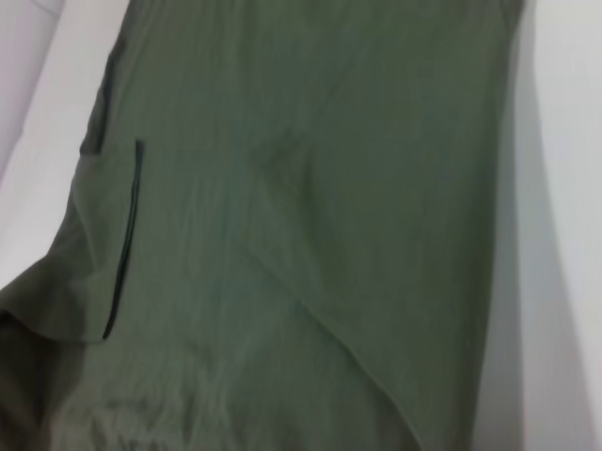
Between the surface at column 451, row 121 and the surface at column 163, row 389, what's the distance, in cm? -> Roughly 23.9 cm.
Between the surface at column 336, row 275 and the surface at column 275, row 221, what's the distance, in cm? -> Roughly 6.3 cm.
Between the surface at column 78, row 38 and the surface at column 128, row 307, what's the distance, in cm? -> Roughly 54.6 cm.
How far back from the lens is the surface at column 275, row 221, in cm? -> Around 33.5 cm.
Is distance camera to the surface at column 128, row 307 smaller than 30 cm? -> no
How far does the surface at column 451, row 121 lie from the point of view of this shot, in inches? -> About 10.9 in.
